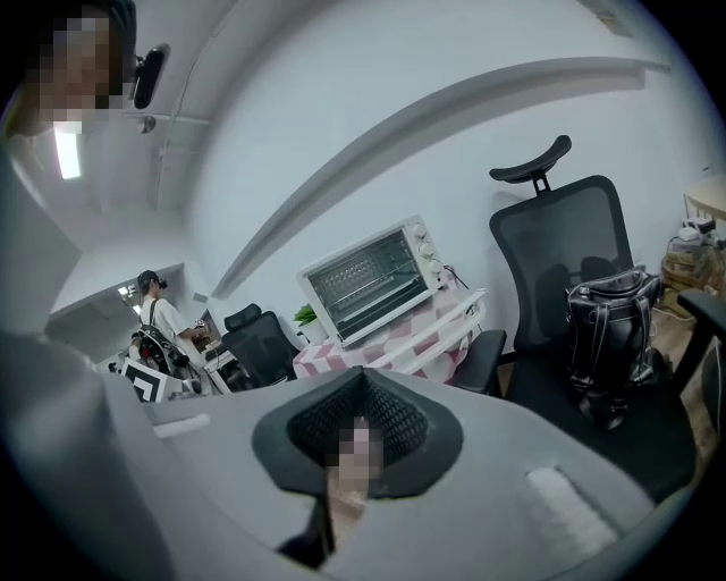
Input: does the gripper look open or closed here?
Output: it's hard to tell from this view
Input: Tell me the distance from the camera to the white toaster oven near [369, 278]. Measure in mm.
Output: 703 mm
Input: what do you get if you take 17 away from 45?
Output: 28
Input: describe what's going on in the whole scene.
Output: it's a wide fisheye view of a bright room with white walls, where a white countertop oven sits on a pink and white checked cloth near some black mesh chairs. a black backpack rests on the chair to the right, and someone in a dark cap and white top stands in the background on the left. part of another person, with a blurred face, shows in the top left corner.
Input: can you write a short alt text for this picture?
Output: a fisheye view of a white-walled room with a countertop oven, black mesh chairs and a few people.
